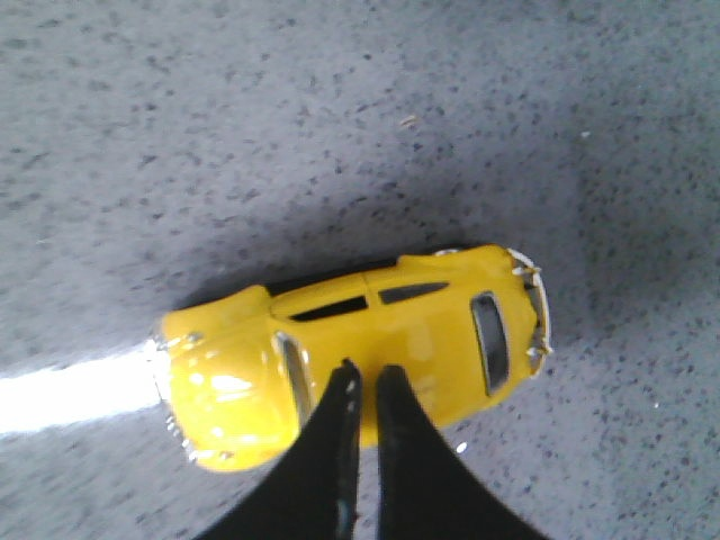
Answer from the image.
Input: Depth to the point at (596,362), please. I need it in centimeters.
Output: The camera is 18 cm from the point at (596,362).
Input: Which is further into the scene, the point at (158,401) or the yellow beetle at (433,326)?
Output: The point at (158,401) is further.
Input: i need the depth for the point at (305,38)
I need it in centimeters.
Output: 16 cm, roughly.
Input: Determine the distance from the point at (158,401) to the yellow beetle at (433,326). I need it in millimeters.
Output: Roughly 88 mm.
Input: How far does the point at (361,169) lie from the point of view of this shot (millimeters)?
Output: Estimated at 165 mm.
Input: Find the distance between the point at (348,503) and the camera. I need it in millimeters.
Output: Somewhere near 69 mm.
